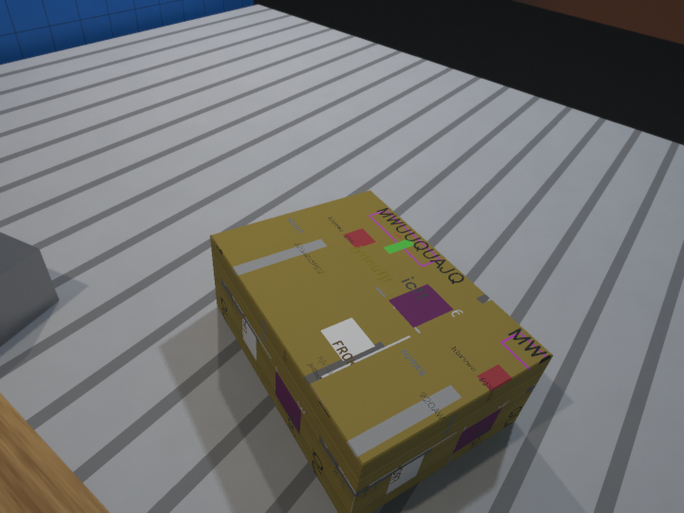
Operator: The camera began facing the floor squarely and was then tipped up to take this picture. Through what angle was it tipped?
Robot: 49 degrees
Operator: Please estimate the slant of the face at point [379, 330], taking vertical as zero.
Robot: 90 degrees
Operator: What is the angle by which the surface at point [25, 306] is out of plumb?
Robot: 0 degrees
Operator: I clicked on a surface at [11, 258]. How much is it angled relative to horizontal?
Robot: 1 degree
